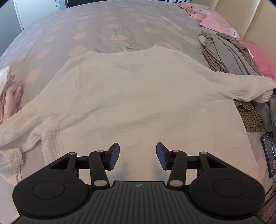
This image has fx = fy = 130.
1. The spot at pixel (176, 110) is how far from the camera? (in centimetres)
29 cm
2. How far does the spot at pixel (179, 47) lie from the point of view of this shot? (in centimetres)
45 cm
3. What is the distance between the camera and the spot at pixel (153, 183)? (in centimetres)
6 cm
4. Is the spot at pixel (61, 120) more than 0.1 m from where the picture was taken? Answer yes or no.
yes
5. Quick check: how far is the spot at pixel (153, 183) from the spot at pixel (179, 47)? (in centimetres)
52 cm
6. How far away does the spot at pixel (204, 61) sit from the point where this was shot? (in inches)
17 in
